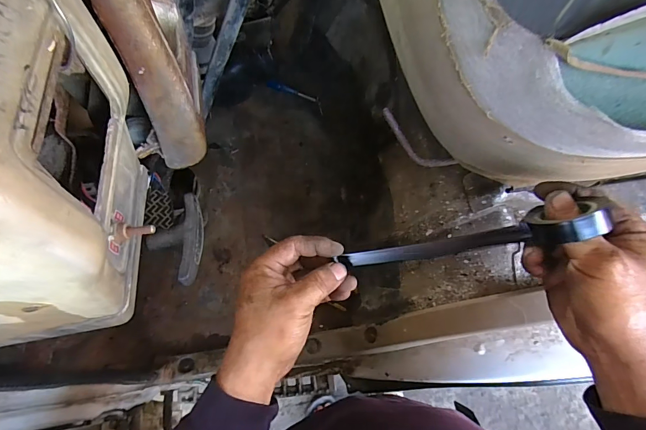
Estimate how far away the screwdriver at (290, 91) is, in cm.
80.8
